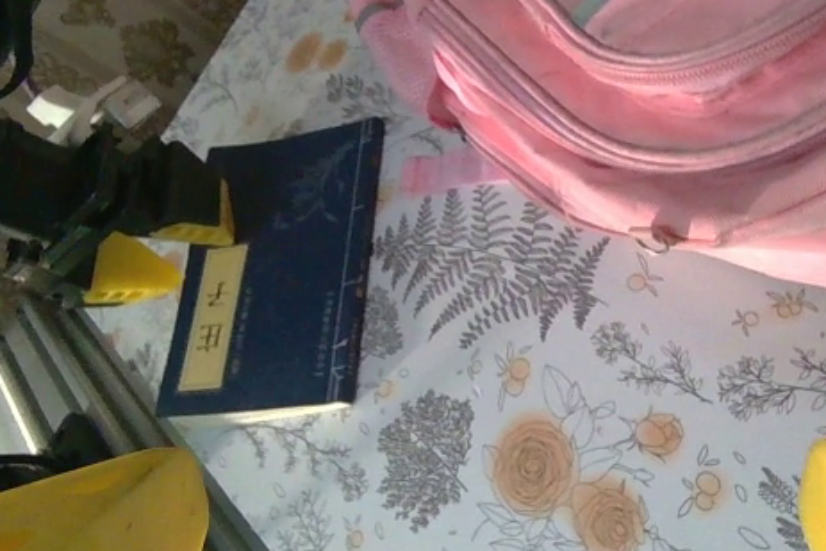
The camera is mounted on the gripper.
> To reach the bag near x=744, y=25, which is stationary, would the book move closer to the camera or farther from the camera?
closer
> Are my jaws positioned on the left of the bag near x=744, y=25?
yes
> What lateral direction should the gripper take to retreat from the book?
right
> Should the gripper be moved down or up in the picture so that it moves toward the bag near x=744, y=25?
up
